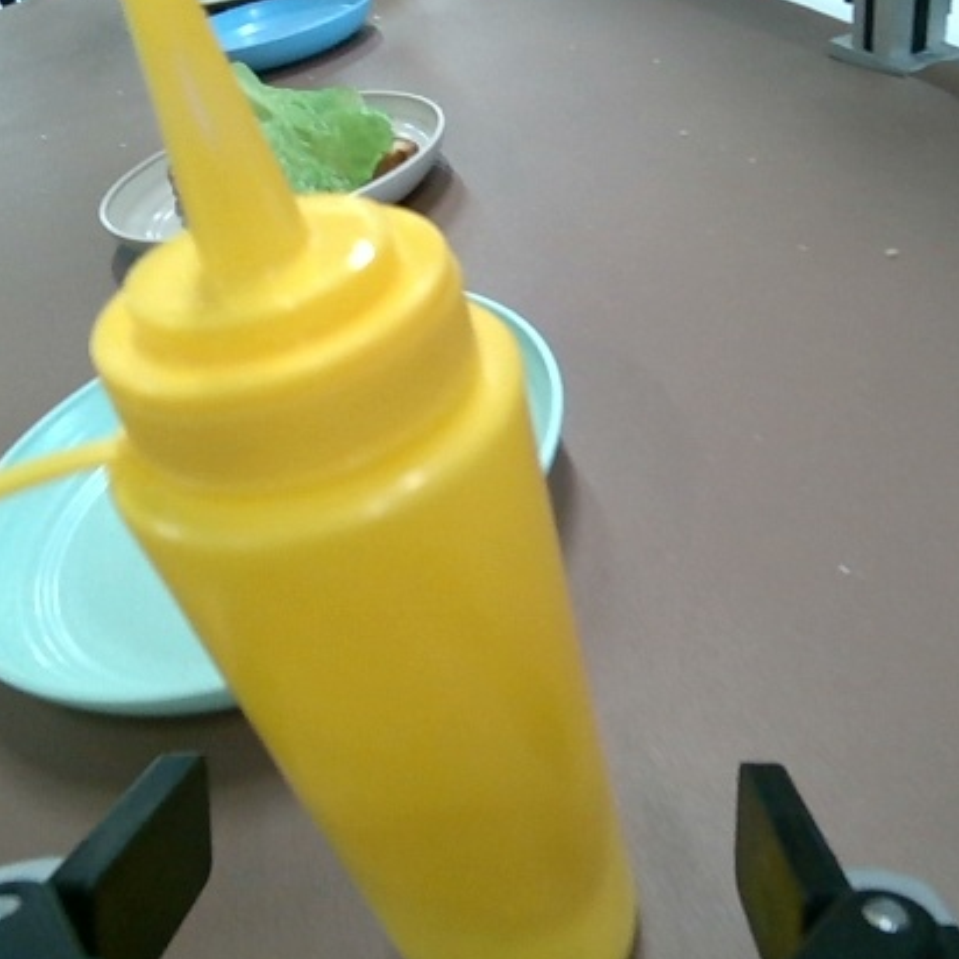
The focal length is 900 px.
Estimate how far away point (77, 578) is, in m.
0.284
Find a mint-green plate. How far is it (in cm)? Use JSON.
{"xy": [57, 601], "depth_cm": 27.3}
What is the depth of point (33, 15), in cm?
124.5
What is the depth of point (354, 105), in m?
0.495
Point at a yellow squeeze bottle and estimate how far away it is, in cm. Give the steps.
Pixel: (331, 489)
Opposite edges: (126, 521), (531, 434)
Apparent span = √((531 − 126)² + (521 − 434)²) = 414 px
Real span ≈ 4.1 cm
Distance = focal length × real span ÷ apparent span = 900 × 4.1 ÷ 414 = 8.9 cm
